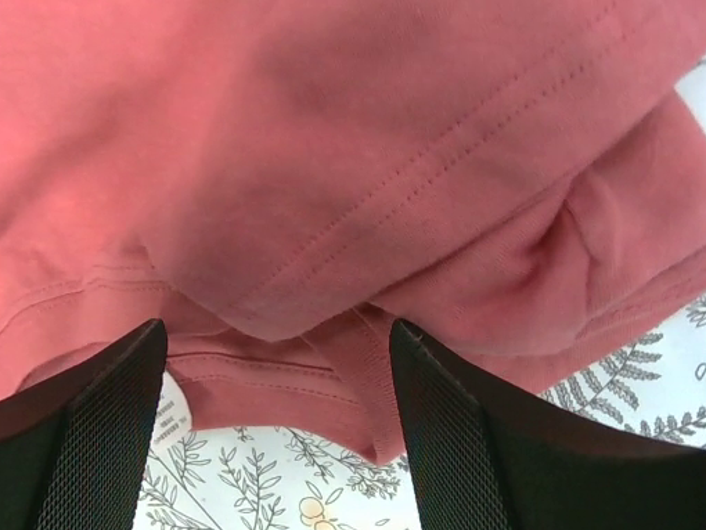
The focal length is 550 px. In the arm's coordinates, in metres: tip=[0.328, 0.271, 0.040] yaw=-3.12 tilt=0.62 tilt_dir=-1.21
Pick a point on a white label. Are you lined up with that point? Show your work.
White label: at (175, 417)
Going straight down, the gripper lands at: (276, 330)
Gap right in the picture ≈ -0.039 m
Gap up in the picture ≈ -0.043 m
Picture right, in the arm's axes = (cos(yaw), sin(yaw)) = (cos(-3.12), sin(-3.12)) = (-1.000, -0.022)
Picture up, in the arm's axes = (-sin(yaw), cos(yaw)) = (0.022, -1.000)
Move = gap right × picture right + gap up × picture up = -0.039 × (-1.000, -0.022) + (-0.043) × (0.022, -1.000) = (0.038, 0.044) m
New position = tip + move = (0.328, 0.271) + (0.038, 0.044) = (0.366, 0.315) m
Length of the move = √(0.038² + 0.044²) = 0.058 m
Lined up (within 0.02 m)? 0.058 ≥ 0.02, so no
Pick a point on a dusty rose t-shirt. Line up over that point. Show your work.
Dusty rose t-shirt: at (273, 137)
Going straight down, the gripper lands at: (276, 330)
Gap right in the picture ≈ 0.003 m
Gap up in the picture ≈ 0.052 m
Picture right, in the arm's axes = (cos(yaw), sin(yaw)) = (cos(-3.12), sin(-3.12)) = (-1.000, -0.022)
Picture up, in the arm's axes = (-sin(yaw), cos(yaw)) = (0.022, -1.000)
Move = gap right × picture right + gap up × picture up = 0.003 × (-1.000, -0.022) + 0.052 × (0.022, -1.000) = (-0.002, -0.052) m
New position = tip + move = (0.328, 0.271) + (-0.002, -0.052) = (0.326, 0.219) m
Length of the move = √((-0.002)² + (-0.052)²) = 0.052 m
Lined up to begin with (within 0.02 m)? 0.052 ≥ 0.02, so no
